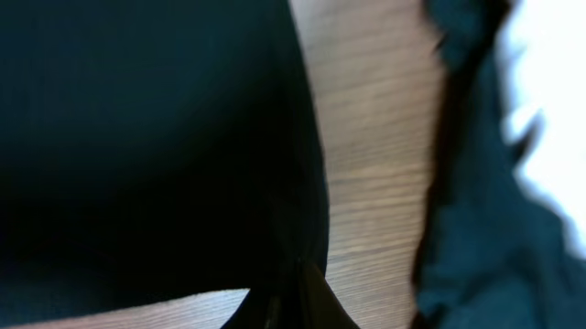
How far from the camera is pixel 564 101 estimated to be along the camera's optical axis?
15.9 cm

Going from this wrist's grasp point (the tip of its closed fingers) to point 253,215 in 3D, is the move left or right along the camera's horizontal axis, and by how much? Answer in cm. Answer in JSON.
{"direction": "left", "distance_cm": 2.7}

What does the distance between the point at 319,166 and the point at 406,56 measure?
9.7 centimetres

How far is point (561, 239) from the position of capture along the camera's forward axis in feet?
0.587

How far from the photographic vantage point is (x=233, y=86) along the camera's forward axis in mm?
192

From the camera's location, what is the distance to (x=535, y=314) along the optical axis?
0.667 ft

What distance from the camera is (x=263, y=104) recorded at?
0.198m

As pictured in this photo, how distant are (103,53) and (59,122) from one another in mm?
55

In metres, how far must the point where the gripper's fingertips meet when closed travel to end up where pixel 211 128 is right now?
0.130

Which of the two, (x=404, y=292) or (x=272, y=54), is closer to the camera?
(x=272, y=54)

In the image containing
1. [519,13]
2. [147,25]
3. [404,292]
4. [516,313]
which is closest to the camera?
[519,13]

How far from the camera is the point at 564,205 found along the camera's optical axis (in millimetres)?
181

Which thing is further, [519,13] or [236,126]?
[236,126]

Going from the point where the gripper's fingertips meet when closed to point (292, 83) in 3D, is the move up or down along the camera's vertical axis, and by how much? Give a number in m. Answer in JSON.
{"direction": "up", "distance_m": 0.088}

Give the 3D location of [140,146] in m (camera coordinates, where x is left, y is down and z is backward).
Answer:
(0.100, -0.011, -0.198)

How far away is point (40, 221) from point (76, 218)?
0.079 ft

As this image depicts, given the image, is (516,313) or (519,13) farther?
(516,313)

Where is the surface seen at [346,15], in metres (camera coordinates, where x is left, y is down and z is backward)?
(-0.036, -0.095, -0.190)

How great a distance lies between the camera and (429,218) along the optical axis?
0.245 meters

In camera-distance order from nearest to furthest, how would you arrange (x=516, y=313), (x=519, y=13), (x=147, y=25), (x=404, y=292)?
(x=519, y=13) → (x=147, y=25) → (x=516, y=313) → (x=404, y=292)

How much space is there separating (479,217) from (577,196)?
5.5cm

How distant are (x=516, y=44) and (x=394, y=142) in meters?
0.091

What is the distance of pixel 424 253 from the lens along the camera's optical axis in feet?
0.794

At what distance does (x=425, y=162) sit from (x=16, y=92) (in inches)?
11.01

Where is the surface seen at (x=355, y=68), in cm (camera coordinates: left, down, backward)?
(-4.4, -6.4, -20.1)

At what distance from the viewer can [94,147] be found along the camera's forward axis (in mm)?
196

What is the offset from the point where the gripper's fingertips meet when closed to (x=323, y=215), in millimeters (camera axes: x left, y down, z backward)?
(-26, 5, -136)
